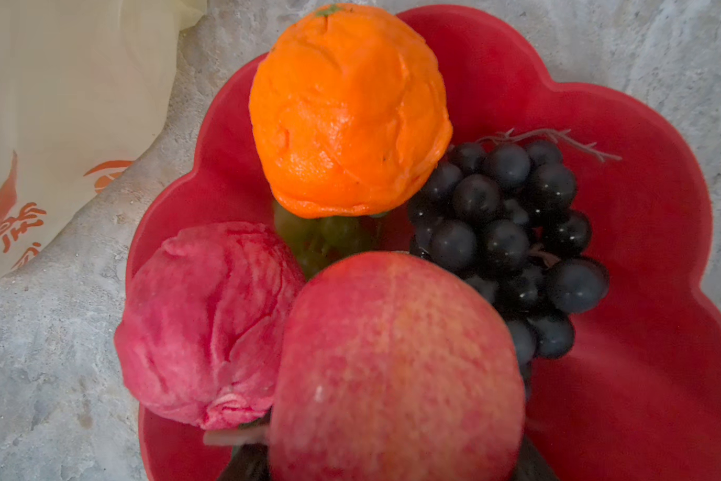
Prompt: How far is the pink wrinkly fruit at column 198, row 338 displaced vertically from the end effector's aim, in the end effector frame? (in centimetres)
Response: Up 1.1 cm

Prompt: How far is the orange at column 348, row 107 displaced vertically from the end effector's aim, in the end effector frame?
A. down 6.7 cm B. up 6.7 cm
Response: B

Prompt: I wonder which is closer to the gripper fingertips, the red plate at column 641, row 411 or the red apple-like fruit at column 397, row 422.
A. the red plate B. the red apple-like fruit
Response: B

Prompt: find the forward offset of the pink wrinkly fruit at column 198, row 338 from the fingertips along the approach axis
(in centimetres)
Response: 1.3 cm

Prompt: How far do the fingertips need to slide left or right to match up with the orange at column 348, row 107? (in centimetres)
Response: Left 1.1 cm

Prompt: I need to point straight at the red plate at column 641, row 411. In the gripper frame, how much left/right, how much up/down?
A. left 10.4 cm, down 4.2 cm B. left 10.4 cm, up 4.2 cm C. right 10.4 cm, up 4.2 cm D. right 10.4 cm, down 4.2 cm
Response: D

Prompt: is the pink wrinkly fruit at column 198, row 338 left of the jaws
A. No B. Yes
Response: B

